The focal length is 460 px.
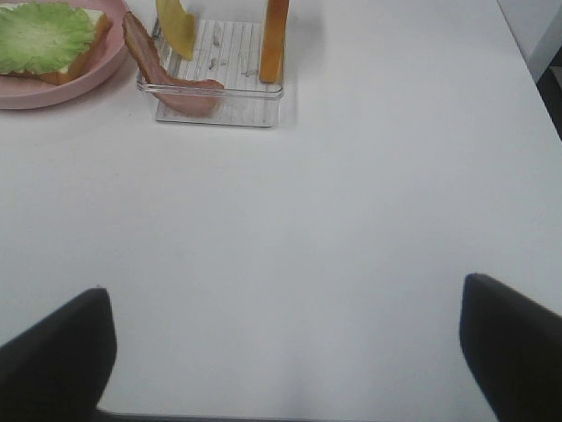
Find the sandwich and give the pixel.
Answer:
(38, 31)

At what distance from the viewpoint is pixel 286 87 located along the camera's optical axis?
0.48 metres

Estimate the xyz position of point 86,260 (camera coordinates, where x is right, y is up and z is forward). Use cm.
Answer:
(-15.2, -3.8, 36.2)

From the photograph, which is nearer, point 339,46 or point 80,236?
point 80,236

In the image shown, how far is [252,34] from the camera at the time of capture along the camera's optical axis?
531 millimetres

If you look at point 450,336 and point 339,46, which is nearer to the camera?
point 450,336

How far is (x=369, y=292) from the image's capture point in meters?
0.36

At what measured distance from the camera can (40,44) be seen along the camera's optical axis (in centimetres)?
45.5

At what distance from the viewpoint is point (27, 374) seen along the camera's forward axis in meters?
0.08

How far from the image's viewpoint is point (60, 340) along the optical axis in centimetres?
9.5

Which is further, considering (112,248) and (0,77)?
(0,77)

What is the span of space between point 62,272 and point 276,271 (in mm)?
163

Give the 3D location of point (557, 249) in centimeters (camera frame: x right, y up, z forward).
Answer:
(23.4, -3.3, 39.3)

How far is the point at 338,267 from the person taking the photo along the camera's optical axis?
0.37 metres

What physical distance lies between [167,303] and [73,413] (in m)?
0.25

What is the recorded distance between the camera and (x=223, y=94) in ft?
1.36

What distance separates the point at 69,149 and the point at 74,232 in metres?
0.09

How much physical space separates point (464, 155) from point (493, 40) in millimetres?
200
